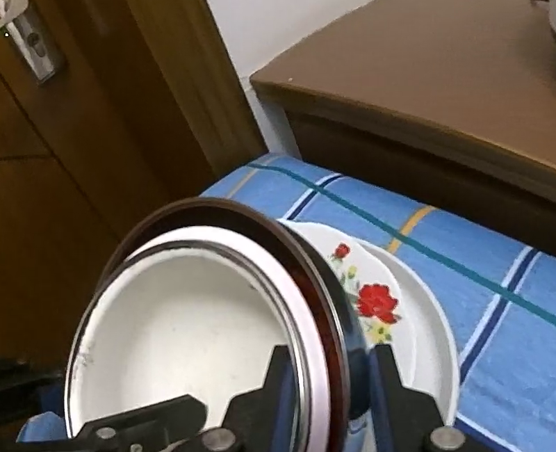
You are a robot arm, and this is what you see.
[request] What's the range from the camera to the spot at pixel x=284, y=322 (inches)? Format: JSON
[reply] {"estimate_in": 4.4}
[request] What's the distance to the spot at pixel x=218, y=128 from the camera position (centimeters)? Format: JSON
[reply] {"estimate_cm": 39.0}
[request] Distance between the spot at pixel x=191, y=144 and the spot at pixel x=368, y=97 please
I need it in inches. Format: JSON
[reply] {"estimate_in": 7.1}
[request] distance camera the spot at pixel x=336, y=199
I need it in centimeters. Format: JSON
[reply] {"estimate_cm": 30.9}
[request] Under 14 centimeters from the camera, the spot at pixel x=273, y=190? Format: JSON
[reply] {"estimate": false}
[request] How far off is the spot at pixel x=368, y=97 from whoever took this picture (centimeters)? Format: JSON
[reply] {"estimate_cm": 31.4}
